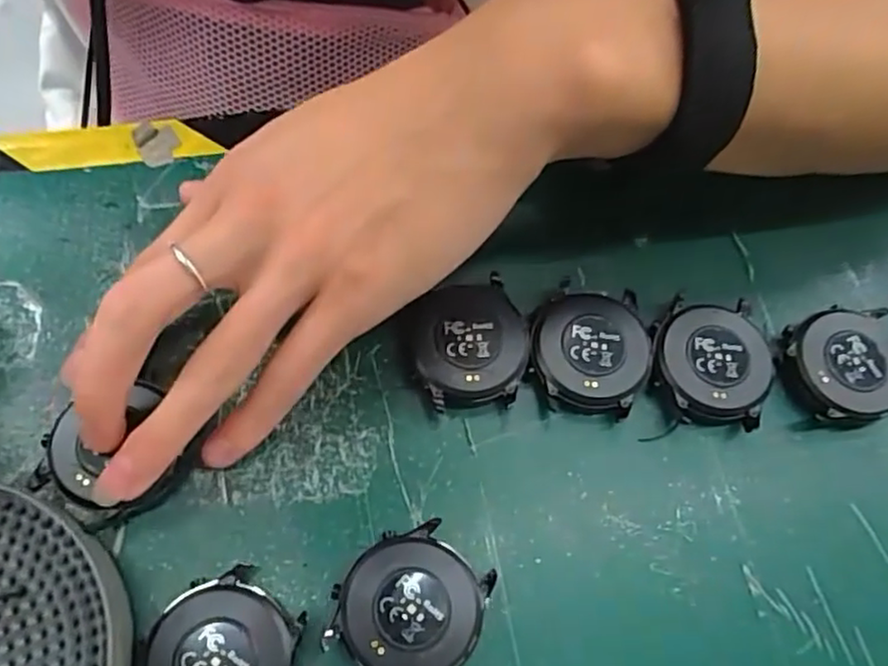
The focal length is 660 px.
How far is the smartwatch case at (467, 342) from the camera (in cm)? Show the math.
Endpoints: (467, 284), (467, 407)
True size: about 4.6 cm
Size in pixels = 407 - 284 = 123 px
Depth = focal length * true size / size in pixels = 660 * 4.6 / 123 = 24.7 cm
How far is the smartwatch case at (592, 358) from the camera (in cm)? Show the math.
Endpoints: (568, 280), (568, 409)
True size: about 4.9 cm
Size in pixels = 409 - 280 = 129 px
Depth = focal length * true size / size in pixels = 660 * 4.9 / 129 = 25.1 cm
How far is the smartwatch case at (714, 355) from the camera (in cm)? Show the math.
Endpoints: (744, 299), (744, 430)
True size: about 4.9 cm
Size in pixels = 430 - 299 = 131 px
Depth = focal length * true size / size in pixels = 660 * 4.9 / 131 = 24.7 cm
